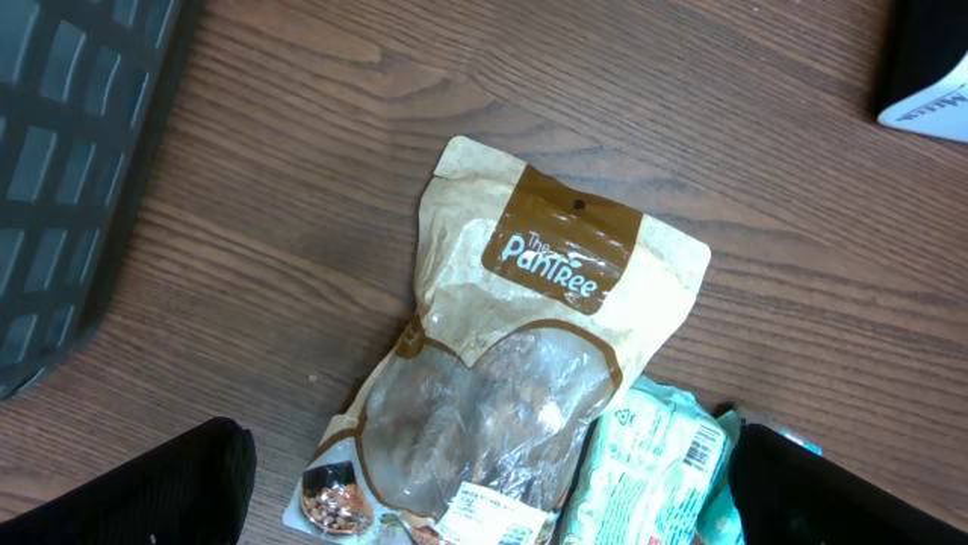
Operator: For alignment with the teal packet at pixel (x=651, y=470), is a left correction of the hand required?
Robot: Nope.
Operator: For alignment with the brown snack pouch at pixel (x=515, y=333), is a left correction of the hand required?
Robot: Nope.
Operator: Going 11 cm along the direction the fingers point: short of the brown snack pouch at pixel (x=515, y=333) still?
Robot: Yep.
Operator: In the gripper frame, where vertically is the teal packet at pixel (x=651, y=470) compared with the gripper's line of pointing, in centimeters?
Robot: Down by 14 cm.
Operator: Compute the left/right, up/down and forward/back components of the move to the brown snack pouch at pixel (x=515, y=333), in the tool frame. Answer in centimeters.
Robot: Right by 2 cm, down by 6 cm, forward by 14 cm.
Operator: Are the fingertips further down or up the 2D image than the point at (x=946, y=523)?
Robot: Up.
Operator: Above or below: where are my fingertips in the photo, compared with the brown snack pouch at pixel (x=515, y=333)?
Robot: Below.
